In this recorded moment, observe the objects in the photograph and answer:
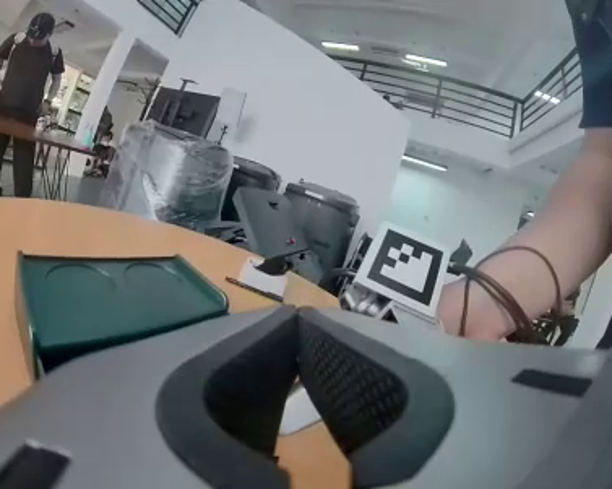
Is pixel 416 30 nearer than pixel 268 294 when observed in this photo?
No

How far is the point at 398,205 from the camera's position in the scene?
17.075 ft

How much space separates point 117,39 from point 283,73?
8.927 ft

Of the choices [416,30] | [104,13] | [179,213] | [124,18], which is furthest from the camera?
[416,30]

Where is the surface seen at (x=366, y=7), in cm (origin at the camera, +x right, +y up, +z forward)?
(164.4, 596.2, 429.7)

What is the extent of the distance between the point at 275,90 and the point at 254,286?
2947mm

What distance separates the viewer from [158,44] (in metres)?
2.88

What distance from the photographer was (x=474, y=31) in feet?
12.24

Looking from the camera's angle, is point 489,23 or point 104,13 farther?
point 489,23

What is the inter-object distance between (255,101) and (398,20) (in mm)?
5189

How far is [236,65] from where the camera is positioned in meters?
2.84

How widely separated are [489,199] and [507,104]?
2066mm

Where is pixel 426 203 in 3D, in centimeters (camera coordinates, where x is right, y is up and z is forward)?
(265.4, 80.4, 504.9)

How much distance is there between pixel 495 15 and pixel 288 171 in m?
5.95

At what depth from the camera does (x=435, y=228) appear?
16.544 ft

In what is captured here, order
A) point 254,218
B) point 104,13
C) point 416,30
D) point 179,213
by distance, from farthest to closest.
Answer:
point 416,30 > point 104,13 > point 179,213 > point 254,218

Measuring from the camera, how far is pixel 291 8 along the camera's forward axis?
5.08 meters

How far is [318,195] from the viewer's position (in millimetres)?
1754

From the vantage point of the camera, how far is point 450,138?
349.8 cm

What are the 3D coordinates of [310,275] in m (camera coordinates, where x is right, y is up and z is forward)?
(0.024, -0.153, 1.231)

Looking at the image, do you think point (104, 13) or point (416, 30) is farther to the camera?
point (416, 30)

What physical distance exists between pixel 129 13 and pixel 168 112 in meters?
1.99

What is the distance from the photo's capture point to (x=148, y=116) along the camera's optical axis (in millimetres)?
2768
